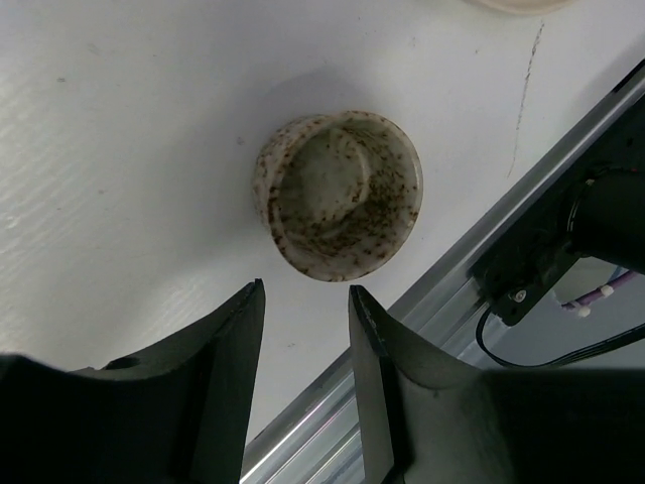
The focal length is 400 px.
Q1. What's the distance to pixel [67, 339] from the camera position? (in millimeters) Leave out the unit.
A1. 170

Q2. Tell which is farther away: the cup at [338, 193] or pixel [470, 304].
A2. pixel [470, 304]

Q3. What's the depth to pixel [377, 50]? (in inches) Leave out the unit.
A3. 7.4

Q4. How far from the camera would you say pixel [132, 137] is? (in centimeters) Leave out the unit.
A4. 15.5

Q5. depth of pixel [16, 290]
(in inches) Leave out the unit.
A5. 6.1

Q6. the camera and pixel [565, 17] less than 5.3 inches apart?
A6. No.

